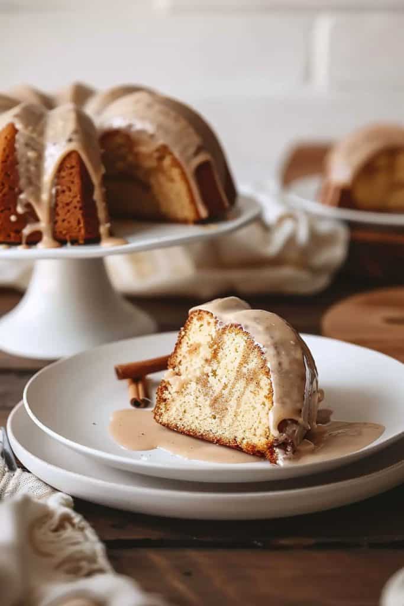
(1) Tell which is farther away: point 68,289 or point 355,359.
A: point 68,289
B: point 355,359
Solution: A
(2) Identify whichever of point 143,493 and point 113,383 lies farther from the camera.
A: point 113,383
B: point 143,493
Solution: A
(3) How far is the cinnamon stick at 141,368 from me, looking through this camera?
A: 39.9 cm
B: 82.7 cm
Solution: B
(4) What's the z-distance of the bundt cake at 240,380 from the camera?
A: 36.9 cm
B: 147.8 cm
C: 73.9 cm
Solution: C
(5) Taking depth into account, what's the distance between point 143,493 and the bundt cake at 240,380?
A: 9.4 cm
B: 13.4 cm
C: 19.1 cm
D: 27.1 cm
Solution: A
